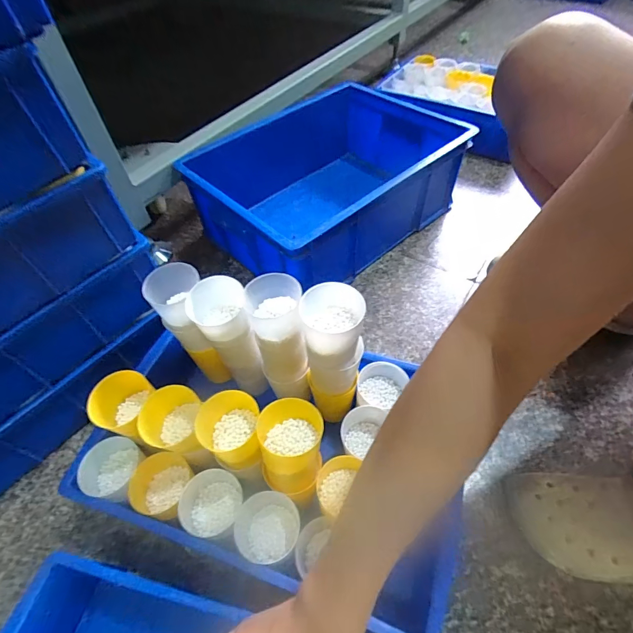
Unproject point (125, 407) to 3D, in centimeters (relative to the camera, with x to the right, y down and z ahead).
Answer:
(-22.4, 10.7, 43.9)

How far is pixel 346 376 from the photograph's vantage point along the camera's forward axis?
1.367 feet

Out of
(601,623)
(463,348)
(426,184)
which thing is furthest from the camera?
(426,184)

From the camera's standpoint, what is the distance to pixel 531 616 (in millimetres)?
400

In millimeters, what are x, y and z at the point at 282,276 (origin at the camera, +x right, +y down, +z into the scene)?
(-37, -44, 408)

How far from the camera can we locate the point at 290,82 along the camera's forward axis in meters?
0.867

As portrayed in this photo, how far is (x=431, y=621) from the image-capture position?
0.327 meters

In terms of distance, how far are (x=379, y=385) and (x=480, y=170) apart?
0.679 metres

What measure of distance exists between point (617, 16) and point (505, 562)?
198.7 cm

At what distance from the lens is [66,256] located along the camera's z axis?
415 mm

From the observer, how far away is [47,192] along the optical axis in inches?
14.61

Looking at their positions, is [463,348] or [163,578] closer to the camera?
[463,348]

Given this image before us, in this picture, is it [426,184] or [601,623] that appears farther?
[426,184]

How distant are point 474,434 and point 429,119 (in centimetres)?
73.7

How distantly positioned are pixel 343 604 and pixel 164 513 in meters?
0.253

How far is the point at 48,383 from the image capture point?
0.468 m

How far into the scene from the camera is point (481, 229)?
1.288 meters

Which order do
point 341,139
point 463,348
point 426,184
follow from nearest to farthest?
point 463,348
point 426,184
point 341,139

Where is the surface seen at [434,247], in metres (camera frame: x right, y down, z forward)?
(0.237, -0.137, 0.748)

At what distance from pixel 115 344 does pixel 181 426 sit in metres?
0.178

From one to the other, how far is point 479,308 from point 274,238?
1.229ft

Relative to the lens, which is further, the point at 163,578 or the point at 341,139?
the point at 341,139

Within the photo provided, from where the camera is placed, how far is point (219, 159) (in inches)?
29.82
